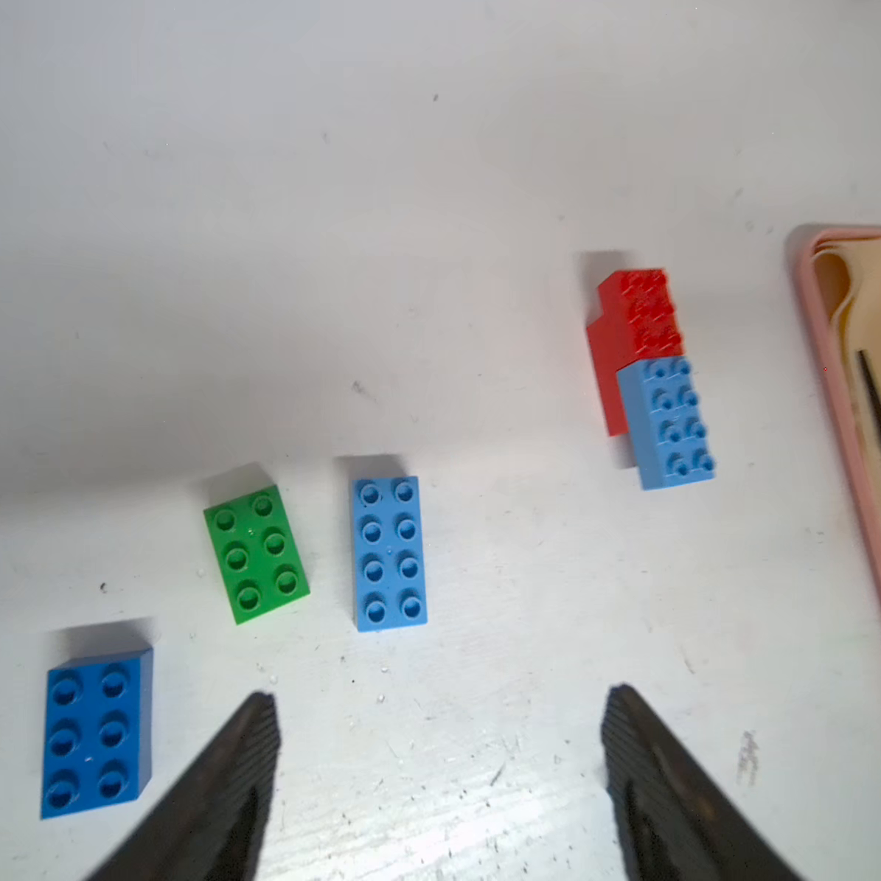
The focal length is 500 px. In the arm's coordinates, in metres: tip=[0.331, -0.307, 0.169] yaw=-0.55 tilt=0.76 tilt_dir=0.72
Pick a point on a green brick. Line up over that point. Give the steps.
Green brick: at (248, 526)
Spot straight below the gripper: (347, 622)
Offset right in the image ≈ -0.046 m
Offset up in the image ≈ 0.041 m
Image right, in the arm's axes = (cos(yaw), sin(yaw)) = (cos(-0.55), sin(-0.55)) = (0.853, -0.523)
Image up, in the arm's axes = (-sin(yaw), cos(yaw)) = (0.523, 0.853)
Move = offset right · image right + offset up · image up = -0.046 · (0.853, -0.523) + 0.041 · (0.523, 0.853) = (-0.018, 0.059) m
Goal = tip + move = (0.331, -0.307) + (-0.018, 0.059) = (0.313, -0.248) m
Distance to move = √((-0.018)² + 0.059²) = 0.062 m
Lined up before moving (within 0.02 m)? 0.062 ≥ 0.02, so no
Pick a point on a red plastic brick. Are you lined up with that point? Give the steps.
Red plastic brick: at (632, 332)
Spot straight below the gripper: (347, 622)
Offset right in the image ≈ 0.139 m
Offset up in the image ≈ 0.137 m
Image right, in the arm's axes = (cos(yaw), sin(yaw)) = (cos(-0.55), sin(-0.55)) = (0.853, -0.523)
Image up, in the arm's axes = (-sin(yaw), cos(yaw)) = (0.523, 0.853)
Move = offset right · image right + offset up · image up = 0.139 · (0.853, -0.523) + 0.137 · (0.523, 0.853) = (0.190, 0.044) m
Goal = tip + move = (0.331, -0.307) + (0.190, 0.044) = (0.521, -0.263) m
Distance to move = √(0.190² + 0.044²) = 0.195 m
Lined up (within 0.02 m)? 0.195 ≥ 0.02, so no
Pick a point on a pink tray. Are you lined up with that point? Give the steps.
Pink tray: at (818, 320)
Spot straight below the gripper: (347, 622)
Offset right in the image ≈ 0.309 m
Offset up in the image ≈ 0.177 m
Image right, in the arm's axes = (cos(yaw), sin(yaw)) = (cos(-0.55), sin(-0.55)) = (0.853, -0.523)
Image up, in the arm's axes = (-sin(yaw), cos(yaw)) = (0.523, 0.853)
Move = offset right · image right + offset up · image up = 0.309 · (0.853, -0.523) + 0.177 · (0.523, 0.853) = (0.356, -0.011) m
Goal = tip + move = (0.331, -0.307) + (0.356, -0.011) = (0.687, -0.318) m
Distance to move = √(0.356² + (-0.011)²) = 0.356 m
Lined up (within 0.02 m)? 0.356 ≥ 0.02, so no
